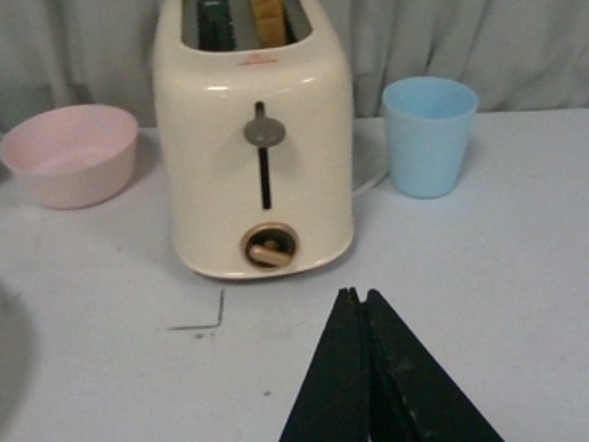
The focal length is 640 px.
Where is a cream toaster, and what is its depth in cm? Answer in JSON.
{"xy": [254, 120], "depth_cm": 37.5}
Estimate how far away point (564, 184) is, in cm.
56.0
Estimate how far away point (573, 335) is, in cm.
41.2
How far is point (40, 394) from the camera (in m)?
0.377
